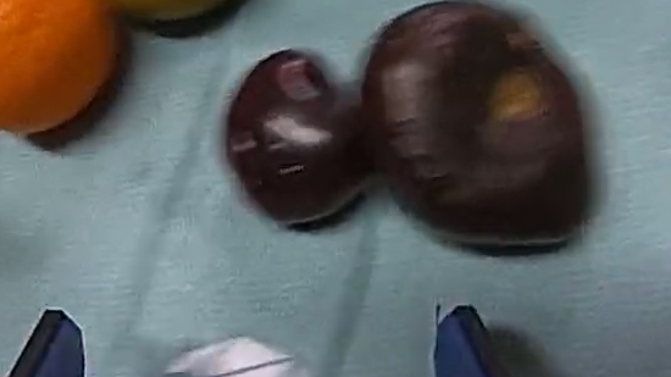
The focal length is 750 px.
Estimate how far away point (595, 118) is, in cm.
13.9
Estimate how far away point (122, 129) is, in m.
0.172
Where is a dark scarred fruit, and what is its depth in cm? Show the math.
Position in the image: (478, 138)
Endpoints: (477, 1), (477, 245)
Span in pixels = 245 − 1 = 244 px
Physical span ≈ 4.2 cm
Depth = focal length × physical span ÷ span in pixels = 750 × 4.2 ÷ 244 = 12.9 cm
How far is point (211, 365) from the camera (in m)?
0.142
